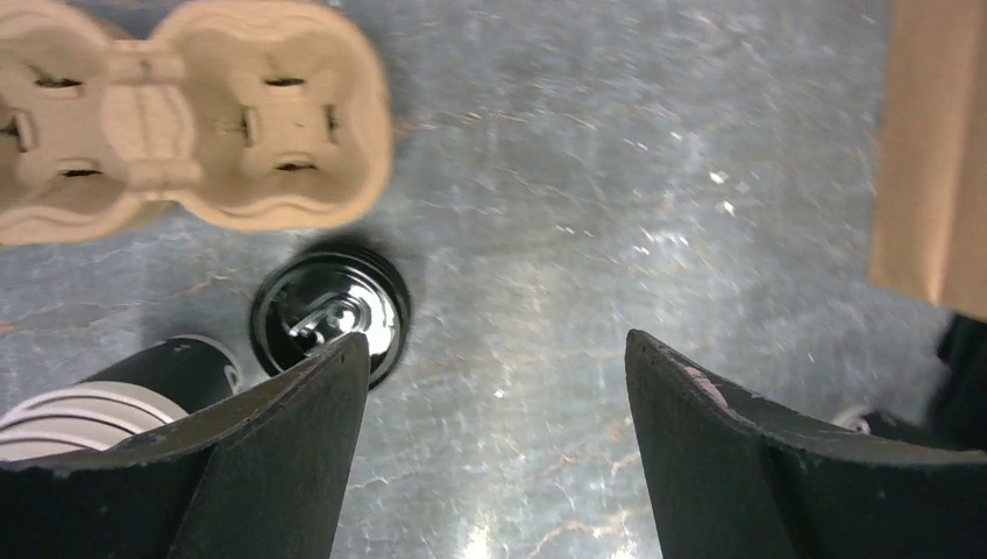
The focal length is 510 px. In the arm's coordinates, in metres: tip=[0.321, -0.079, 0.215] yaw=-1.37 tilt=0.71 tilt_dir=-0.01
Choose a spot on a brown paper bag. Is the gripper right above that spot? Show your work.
Brown paper bag: at (930, 214)
Spot straight below the gripper: (445, 252)
Error right in the image ≈ 0.344 m
Error up in the image ≈ 0.023 m
Image right, in the arm's axes = (cos(yaw), sin(yaw)) = (cos(-1.37), sin(-1.37)) = (0.199, -0.980)
Image up, in the arm's axes = (-sin(yaw), cos(yaw)) = (0.980, 0.199)
Move = error right · image right + error up · image up = 0.344 · (0.199, -0.980) + 0.023 · (0.980, 0.199) = (0.091, -0.333) m
New position = tip + move = (0.321, -0.079) + (0.091, -0.333) = (0.412, -0.412) m
Length of the move = √(0.091² + (-0.333)²) = 0.345 m
Lined up (within 0.02 m)? 0.345 ≥ 0.02, so no
